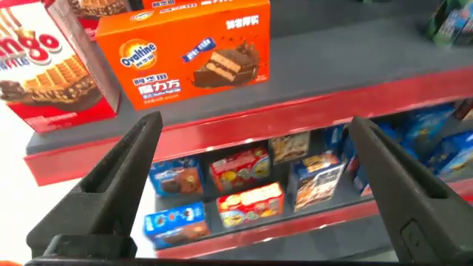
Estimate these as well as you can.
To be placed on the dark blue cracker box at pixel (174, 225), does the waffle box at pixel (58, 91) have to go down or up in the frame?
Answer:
Down
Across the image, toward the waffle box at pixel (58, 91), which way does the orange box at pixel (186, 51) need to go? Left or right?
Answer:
Left
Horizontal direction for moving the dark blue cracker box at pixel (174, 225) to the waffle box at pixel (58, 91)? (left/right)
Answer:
Left
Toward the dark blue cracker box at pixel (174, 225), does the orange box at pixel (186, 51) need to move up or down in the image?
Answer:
Down
